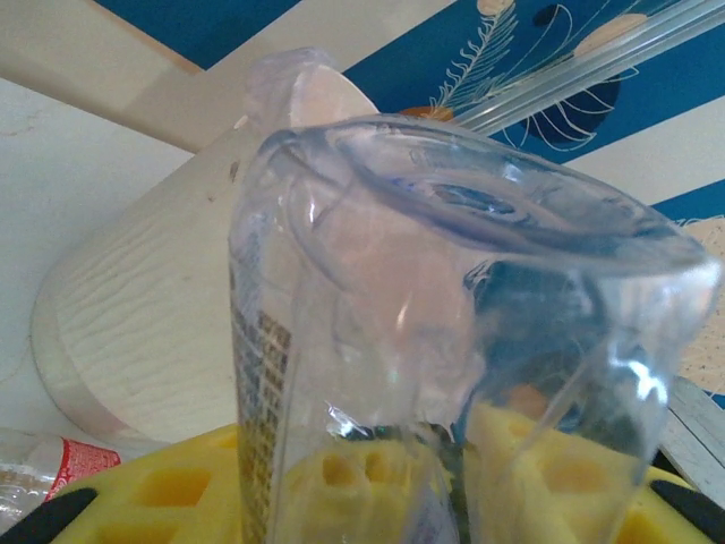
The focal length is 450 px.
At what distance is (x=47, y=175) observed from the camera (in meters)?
0.426

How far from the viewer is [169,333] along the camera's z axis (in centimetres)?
28.6

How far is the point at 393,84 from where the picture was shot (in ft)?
2.017

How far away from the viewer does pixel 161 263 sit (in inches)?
11.17

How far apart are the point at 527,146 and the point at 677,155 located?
0.210m

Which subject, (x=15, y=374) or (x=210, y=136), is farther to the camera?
(x=210, y=136)

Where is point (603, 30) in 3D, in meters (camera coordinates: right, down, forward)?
(0.340, -0.342, 0.625)

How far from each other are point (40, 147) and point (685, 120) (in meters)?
0.809

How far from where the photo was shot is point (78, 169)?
45.8 cm

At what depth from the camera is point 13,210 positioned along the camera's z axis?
1.272 feet

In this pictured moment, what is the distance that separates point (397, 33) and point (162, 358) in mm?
443

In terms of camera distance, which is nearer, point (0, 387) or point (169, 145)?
point (0, 387)

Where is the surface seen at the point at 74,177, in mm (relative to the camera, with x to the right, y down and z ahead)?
(-295, -96, 451)

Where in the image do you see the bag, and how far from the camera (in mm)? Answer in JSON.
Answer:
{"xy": [278, 79], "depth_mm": 265}

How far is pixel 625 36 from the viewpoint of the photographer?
64.6 centimetres

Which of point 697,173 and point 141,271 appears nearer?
point 141,271

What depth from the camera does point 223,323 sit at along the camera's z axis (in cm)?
26.2

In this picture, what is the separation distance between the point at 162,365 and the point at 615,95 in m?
0.724
